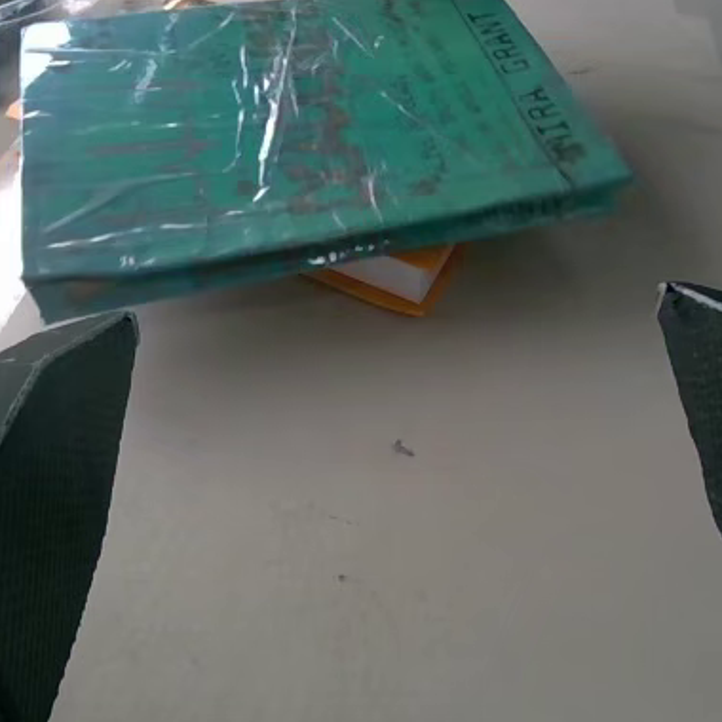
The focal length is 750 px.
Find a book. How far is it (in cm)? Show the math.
Position in the image: (289, 133)
Opposite edges: (21, 178), (558, 75)
Apparent size = √((558 − 21)² + (178 − 75)²) = 547 px
True size ≈ 22.3 cm
Distance = focal length × true size ÷ apparent size = 750 × 22.3 ÷ 547 = 30.6 cm
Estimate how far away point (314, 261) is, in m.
0.263
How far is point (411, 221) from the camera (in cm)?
26.3
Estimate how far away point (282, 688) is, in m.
0.211
